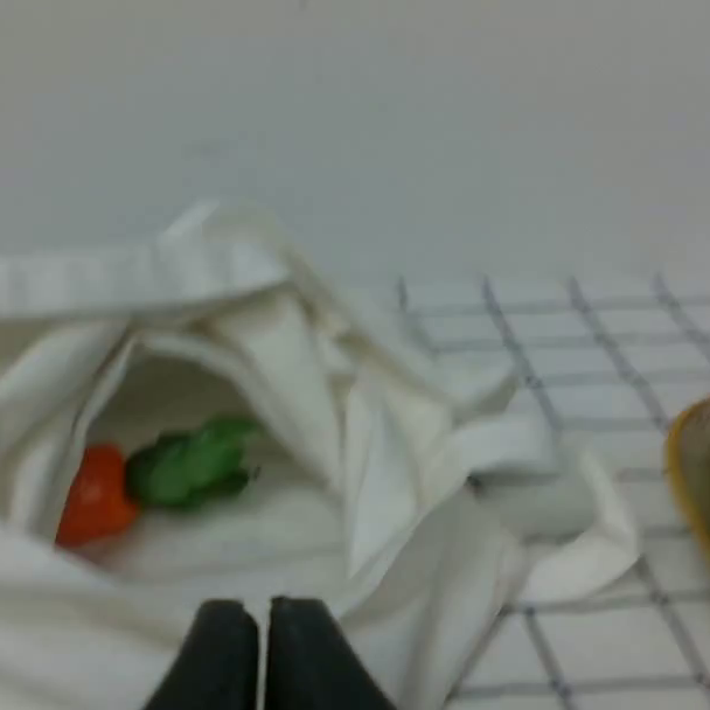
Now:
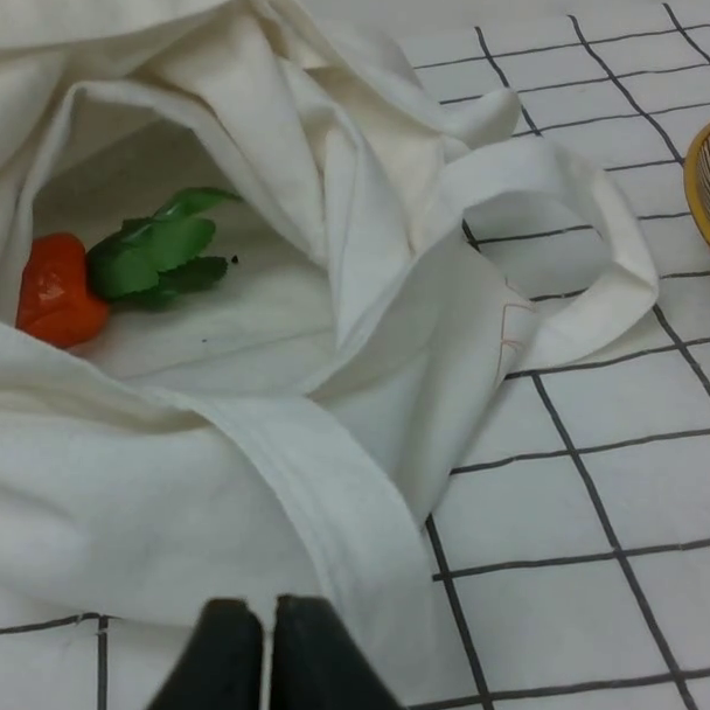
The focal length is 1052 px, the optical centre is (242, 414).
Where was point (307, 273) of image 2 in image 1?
[322, 492]
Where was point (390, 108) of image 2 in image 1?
[412, 364]
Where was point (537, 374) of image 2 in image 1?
[529, 612]
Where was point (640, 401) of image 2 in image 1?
[620, 650]
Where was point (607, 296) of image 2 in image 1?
[593, 549]
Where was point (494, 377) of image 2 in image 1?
[489, 612]
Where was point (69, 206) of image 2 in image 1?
[116, 414]
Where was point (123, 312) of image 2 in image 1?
[152, 510]
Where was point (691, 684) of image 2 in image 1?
out of view
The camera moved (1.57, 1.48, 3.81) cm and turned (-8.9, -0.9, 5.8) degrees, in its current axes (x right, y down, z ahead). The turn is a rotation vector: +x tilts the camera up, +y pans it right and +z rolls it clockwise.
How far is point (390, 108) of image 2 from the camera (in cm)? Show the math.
Same point in image 1: (412, 364)
Lens distortion: small
Without the rotation = (412, 364) rotated by (8.9, 0.9, -5.8) degrees = (418, 179)
Shift in y = 179 - 108 = 71 px
Pixels from centre = 179 - 414 = -235 px
Depth = (focal length * move down - pixels from centre * move ahead) / shift = (1052 * 1.48 - (-235) * 3.81) / 71 = (1556.96 - (-895.35)) / 71 = 2452.31 / 71 = 34.5 cm
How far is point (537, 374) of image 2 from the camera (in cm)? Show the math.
Same point in image 1: (529, 612)
Lens distortion: small
Without the rotation = (529, 612) rotated by (8.9, 0.9, -5.8) degrees = (553, 417)
Shift in y = 417 - 374 = 43 px
Pixels from centre = 417 - 414 = 3 px
Depth = (focal length * move down - pixels from centre * move ahead) / shift = (1052 * 1.48 - 3 * 3.81) / 43 = (1556.96 - 11.43) / 43 = 1545.53 / 43 = 35.9 cm
